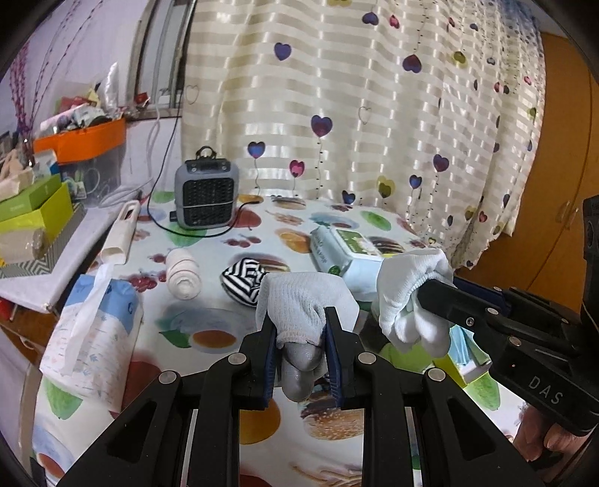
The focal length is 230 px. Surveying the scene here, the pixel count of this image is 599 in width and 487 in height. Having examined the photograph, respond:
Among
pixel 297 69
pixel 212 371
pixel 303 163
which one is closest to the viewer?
pixel 212 371

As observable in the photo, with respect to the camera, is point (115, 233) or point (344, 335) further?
point (115, 233)

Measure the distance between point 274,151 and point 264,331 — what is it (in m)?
0.550

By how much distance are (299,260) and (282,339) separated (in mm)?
310

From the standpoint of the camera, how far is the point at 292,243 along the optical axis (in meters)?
0.444

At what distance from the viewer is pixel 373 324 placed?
0.270 meters

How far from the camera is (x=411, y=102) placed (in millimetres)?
504

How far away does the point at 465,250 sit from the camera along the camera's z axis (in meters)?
0.897

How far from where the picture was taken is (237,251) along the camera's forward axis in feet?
1.280

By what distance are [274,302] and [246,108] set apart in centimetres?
53.8

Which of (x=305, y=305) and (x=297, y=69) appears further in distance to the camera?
(x=297, y=69)

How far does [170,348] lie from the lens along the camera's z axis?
0.726 ft

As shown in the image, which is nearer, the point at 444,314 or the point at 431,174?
the point at 444,314

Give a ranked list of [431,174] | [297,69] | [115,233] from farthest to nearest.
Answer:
[431,174] → [297,69] → [115,233]

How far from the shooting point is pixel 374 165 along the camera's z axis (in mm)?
649

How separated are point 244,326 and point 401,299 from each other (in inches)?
8.13

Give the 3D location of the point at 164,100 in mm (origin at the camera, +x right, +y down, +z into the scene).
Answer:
(-381, -438, 464)

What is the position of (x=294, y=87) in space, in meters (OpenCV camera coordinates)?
(-0.011, -0.419, 0.470)

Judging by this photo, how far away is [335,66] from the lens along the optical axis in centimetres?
45.0

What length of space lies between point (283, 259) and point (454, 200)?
29.79 inches

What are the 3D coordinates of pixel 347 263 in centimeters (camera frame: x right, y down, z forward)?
(6.9, 1.3, 32.1)

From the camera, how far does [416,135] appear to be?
0.556 metres

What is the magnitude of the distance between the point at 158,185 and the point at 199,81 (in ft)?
1.052
